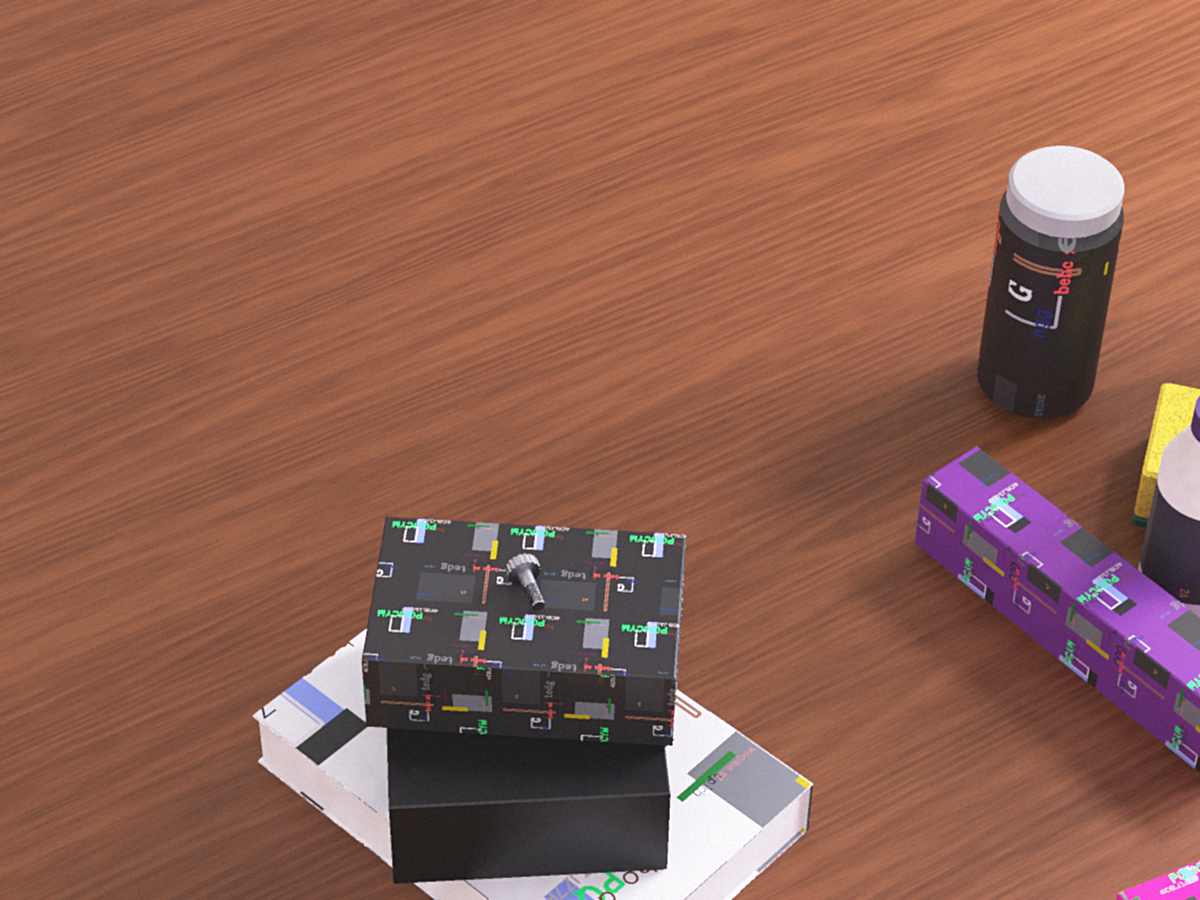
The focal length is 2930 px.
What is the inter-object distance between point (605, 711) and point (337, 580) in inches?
9.42

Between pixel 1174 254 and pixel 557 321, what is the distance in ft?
1.119

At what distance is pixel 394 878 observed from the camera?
1.252 meters

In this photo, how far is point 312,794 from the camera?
4.349 ft

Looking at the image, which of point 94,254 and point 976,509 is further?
point 94,254

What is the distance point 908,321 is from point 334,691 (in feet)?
1.332

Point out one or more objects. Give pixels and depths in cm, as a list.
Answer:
- box (515,654): 121.9 cm

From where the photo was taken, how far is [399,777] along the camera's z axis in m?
1.229

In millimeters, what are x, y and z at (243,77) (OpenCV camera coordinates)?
(-207, -216, 1702)

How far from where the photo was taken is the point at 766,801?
4.232 feet

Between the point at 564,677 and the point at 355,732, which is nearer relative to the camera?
the point at 564,677

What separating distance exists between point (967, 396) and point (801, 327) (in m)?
0.098

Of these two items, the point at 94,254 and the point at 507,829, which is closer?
the point at 507,829

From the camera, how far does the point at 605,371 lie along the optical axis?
5.021 feet

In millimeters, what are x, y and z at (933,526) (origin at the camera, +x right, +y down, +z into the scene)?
(162, 37, 1425)

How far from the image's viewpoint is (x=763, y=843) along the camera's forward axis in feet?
4.246

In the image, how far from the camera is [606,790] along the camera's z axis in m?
1.226

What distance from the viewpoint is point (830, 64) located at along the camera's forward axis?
1717 mm
